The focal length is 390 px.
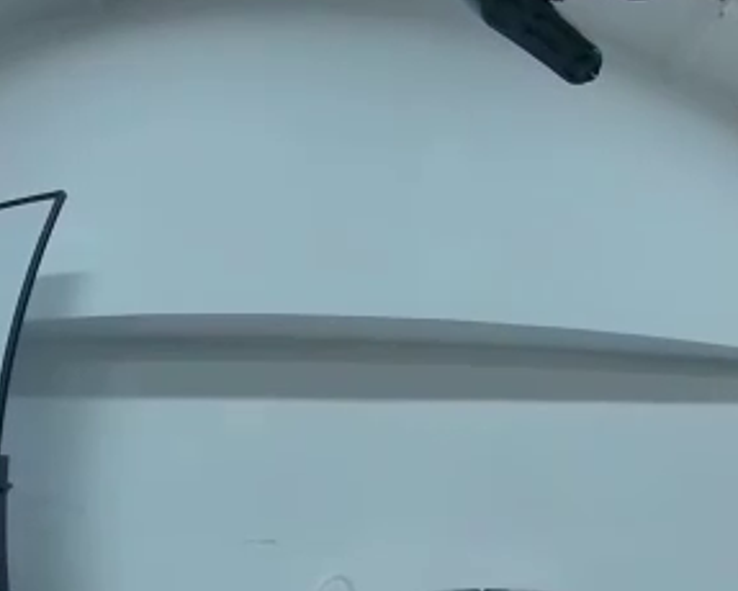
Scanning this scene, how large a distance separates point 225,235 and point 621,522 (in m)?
1.269

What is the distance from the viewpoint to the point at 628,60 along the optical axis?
1516mm

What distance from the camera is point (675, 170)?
46.33 inches

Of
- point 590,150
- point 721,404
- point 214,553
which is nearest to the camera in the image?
point 214,553

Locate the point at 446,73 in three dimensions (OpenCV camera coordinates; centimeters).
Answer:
(22.9, -78.1, 130.7)

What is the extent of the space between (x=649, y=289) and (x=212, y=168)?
125.7cm

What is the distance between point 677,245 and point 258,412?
133.2 cm

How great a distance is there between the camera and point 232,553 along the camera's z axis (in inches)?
31.20

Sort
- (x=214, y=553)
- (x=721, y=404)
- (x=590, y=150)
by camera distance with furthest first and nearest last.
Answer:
(x=590, y=150) > (x=721, y=404) > (x=214, y=553)

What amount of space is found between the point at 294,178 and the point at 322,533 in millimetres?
888

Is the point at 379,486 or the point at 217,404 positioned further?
the point at 217,404

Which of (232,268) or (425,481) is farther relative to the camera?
(232,268)

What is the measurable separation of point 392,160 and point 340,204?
0.678 feet

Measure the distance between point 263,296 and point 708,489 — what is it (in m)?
1.363

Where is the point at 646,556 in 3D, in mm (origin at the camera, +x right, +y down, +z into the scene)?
(732, 689, 705)

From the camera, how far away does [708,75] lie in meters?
1.516

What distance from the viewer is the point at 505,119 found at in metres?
1.208

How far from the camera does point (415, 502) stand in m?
0.822

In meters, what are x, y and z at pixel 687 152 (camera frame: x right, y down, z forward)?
(1.215, -0.660, 1.242)

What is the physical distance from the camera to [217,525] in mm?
823

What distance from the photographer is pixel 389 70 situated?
4.256 ft

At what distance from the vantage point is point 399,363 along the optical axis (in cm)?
97.4

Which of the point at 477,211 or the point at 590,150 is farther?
the point at 590,150
